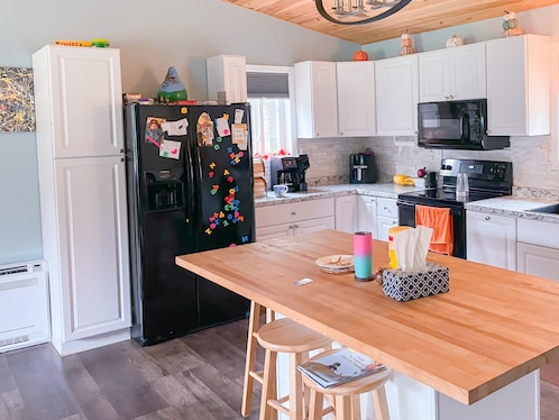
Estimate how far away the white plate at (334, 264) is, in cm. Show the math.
Opposite edges: (315, 264), (353, 262)
Physical span: about 16.3 cm
Span in pixels = sqrt((353 - 315)^2 + (264 - 262)^2) = 38 px
Focal length: about 550 px
Distance from the camera = focal length * physical span / span in pixels = 550 * 16.3 / 38 = 235.9 cm
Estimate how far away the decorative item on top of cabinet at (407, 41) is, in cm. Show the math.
Opposite edges: (407, 30), (407, 55)
Physical span: about 22.0 cm
Span in pixels = 55 - 30 = 25 px
Distance from the camera = focal length * physical span / span in pixels = 550 * 22.0 / 25 = 484.0 cm
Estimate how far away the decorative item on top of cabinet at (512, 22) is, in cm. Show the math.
Opposite edges: (512, 11), (512, 36)
Physical span: about 18.7 cm
Span in pixels = 36 - 11 = 25 px
Distance from the camera = focal length * physical span / span in pixels = 550 * 18.7 / 25 = 411.4 cm
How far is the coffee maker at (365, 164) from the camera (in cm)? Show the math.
Opposite edges: (366, 148), (366, 183)
Physical span: about 35.9 cm
Span in pixels = 183 - 148 = 35 px
Distance from the camera = focal length * physical span / span in pixels = 550 * 35.9 / 35 = 564.1 cm
